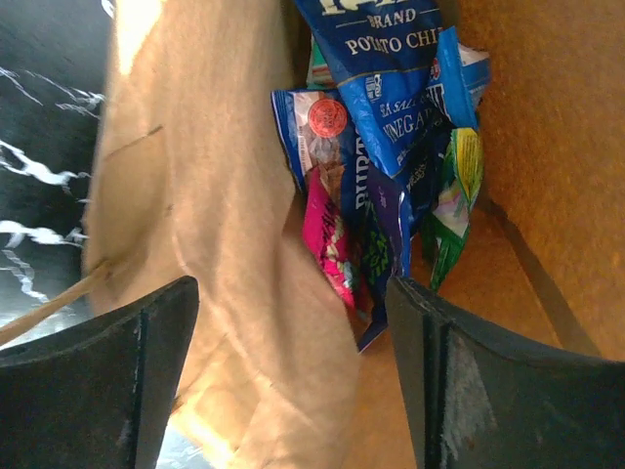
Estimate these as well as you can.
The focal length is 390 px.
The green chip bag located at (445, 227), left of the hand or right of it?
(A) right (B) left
(A) right

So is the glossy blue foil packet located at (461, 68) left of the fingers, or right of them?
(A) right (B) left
(A) right

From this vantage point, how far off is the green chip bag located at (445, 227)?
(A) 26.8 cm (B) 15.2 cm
(A) 26.8 cm

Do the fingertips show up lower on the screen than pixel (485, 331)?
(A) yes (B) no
(B) no

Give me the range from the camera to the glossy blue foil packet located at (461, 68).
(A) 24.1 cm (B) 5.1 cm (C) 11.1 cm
(A) 24.1 cm

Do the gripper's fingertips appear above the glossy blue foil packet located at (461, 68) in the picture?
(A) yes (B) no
(B) no

